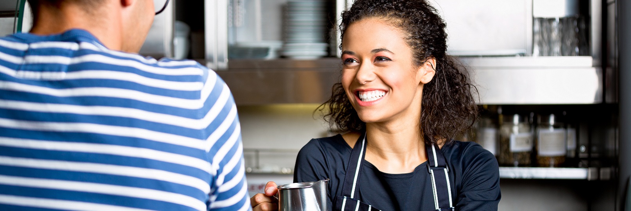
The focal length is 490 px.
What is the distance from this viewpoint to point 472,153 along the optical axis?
1137 mm

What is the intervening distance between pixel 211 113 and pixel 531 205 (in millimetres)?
2060

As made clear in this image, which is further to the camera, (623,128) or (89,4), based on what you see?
(623,128)

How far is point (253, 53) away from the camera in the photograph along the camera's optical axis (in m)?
1.93

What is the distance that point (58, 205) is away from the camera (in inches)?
19.3

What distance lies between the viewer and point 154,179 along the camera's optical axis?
499 millimetres

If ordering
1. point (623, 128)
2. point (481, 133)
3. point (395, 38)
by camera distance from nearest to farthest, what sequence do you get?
point (395, 38) → point (623, 128) → point (481, 133)

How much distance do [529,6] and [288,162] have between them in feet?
3.90

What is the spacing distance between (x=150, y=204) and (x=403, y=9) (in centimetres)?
82

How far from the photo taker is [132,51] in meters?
0.61

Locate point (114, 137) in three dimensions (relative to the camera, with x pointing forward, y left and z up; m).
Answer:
(0.49, 0.20, -0.03)

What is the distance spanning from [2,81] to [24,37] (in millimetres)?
54

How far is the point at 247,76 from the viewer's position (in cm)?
183

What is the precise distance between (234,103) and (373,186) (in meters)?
0.61

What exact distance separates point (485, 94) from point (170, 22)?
1176 millimetres

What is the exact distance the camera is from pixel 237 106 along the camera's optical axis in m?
2.13

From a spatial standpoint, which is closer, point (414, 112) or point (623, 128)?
point (414, 112)

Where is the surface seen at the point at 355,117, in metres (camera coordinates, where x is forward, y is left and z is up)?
(1.30, -0.11, -0.03)

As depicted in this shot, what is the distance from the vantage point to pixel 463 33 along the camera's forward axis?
181 cm

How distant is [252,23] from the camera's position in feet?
6.59

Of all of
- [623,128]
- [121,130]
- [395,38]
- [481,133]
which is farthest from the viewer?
[481,133]

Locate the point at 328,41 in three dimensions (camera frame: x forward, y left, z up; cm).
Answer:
(192, -5, 25)

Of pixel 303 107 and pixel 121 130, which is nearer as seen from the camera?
pixel 121 130
